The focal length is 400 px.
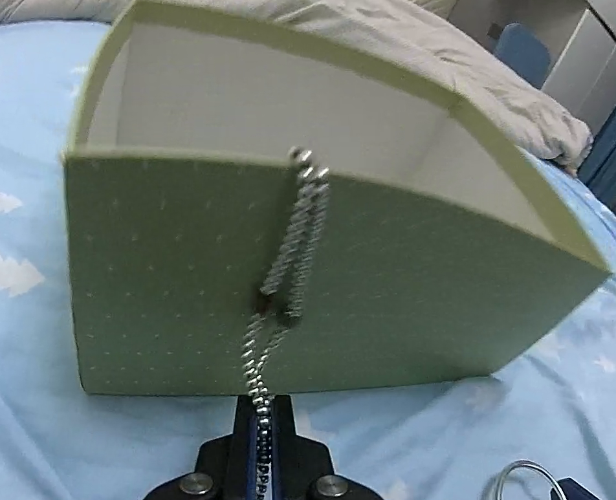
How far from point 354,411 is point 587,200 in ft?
3.082

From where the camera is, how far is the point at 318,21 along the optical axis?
1.922ft

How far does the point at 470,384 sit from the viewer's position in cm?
20.2

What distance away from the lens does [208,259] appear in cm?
9.3

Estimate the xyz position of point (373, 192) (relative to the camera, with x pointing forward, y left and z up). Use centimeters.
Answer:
(9.6, -1.6, 1.4)

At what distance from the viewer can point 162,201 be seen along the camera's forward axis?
7.7cm

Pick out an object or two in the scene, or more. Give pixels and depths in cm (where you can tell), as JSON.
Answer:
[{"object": "open green dotted cardboard box", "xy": [164, 279], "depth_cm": 9.2}, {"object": "silver ball-bead chain", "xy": [292, 241]}]

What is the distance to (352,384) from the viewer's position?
0.556ft

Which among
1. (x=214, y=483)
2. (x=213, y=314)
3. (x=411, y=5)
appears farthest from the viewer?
(x=411, y=5)

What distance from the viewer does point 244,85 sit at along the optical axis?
231mm

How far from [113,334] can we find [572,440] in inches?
11.39

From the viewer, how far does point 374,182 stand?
3.73 inches

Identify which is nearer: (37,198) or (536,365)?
(37,198)

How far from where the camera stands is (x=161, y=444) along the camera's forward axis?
0.125 metres

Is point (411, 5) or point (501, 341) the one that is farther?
point (411, 5)

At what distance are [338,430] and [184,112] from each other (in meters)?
0.202

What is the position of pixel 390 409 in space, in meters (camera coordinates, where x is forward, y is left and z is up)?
(0.174, -0.040, -0.073)

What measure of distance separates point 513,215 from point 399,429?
0.512 ft
